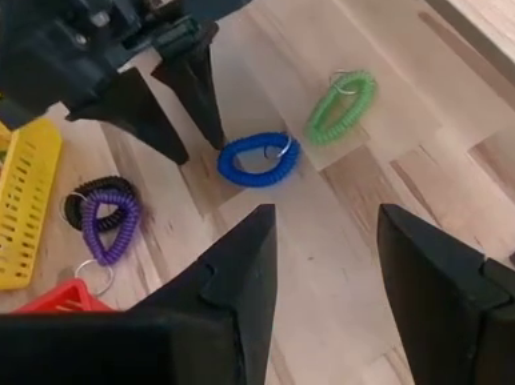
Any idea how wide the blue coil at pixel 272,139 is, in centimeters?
about 4cm
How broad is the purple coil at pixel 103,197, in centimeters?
about 4cm
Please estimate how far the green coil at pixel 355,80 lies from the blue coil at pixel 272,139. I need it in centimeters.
about 8cm
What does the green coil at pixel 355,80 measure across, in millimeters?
about 31mm
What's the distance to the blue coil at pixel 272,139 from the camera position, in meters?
about 0.32m
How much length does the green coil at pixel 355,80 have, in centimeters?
about 7cm
